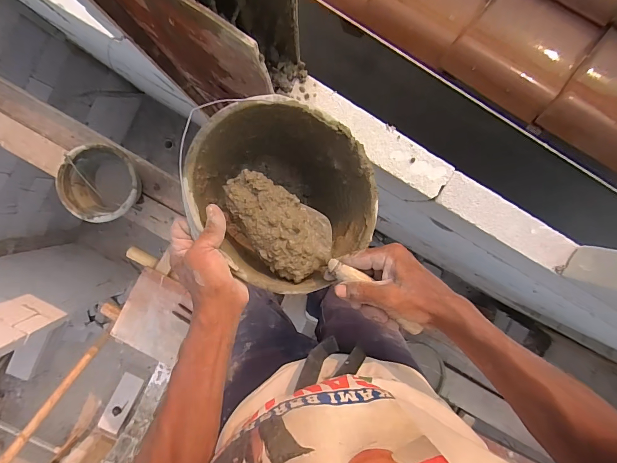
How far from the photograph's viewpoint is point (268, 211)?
1.399 ft

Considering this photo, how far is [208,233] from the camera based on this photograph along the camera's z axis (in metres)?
0.400

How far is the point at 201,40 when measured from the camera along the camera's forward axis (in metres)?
0.484

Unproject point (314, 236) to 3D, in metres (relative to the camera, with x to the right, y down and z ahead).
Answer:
(0.008, 0.007, 0.456)

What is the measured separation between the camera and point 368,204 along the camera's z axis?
1.592 feet

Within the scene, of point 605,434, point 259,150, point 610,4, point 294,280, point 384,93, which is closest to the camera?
point 605,434

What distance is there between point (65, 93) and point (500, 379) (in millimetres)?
2754

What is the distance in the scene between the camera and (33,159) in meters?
1.297

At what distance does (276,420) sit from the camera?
1.040ft

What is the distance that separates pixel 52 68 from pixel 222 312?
2.377 m

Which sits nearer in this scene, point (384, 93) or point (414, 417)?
point (414, 417)

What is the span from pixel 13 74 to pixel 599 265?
2.530 metres

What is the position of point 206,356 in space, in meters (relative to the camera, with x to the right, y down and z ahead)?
(-0.111, 0.136, 0.377)

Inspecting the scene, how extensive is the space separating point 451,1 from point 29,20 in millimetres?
2014

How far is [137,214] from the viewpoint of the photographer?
132.8 centimetres

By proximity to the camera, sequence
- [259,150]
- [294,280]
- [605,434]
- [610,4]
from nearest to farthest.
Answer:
1. [605,434]
2. [294,280]
3. [259,150]
4. [610,4]

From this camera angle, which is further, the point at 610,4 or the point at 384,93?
the point at 384,93

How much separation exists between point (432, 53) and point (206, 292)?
0.876 metres

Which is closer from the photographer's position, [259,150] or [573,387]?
[573,387]

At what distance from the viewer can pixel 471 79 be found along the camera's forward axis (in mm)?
896

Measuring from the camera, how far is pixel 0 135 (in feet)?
4.214

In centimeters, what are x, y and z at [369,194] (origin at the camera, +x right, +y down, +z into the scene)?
(8.5, -5.1, 48.0)

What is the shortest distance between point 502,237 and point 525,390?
0.421m
